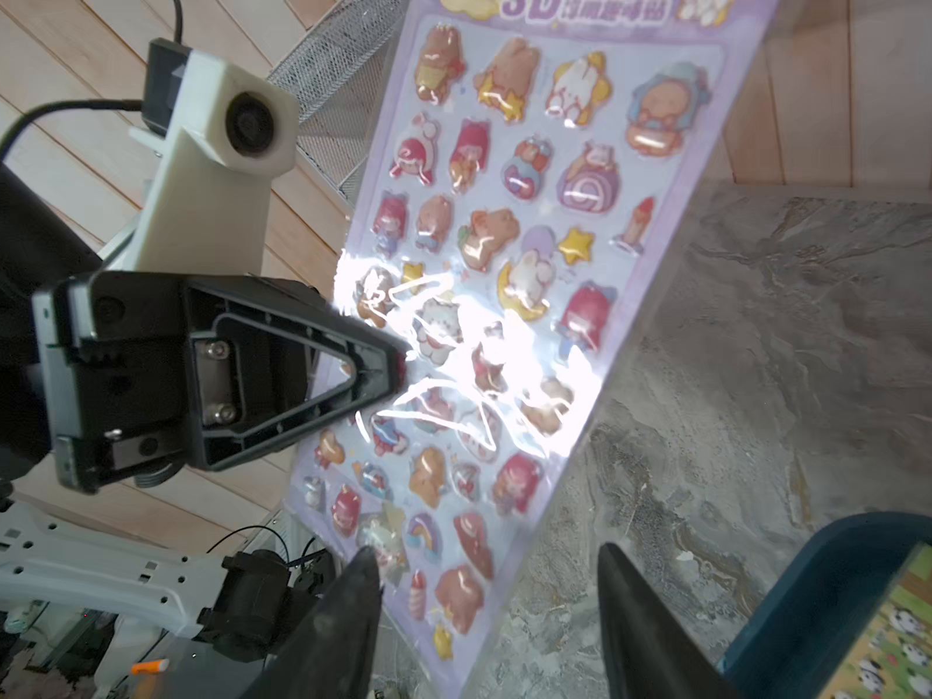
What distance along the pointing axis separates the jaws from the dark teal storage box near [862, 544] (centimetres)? 8.9 cm
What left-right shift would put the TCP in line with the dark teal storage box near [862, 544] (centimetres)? Right: 20.8 cm
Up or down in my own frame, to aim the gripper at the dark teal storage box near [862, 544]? Down
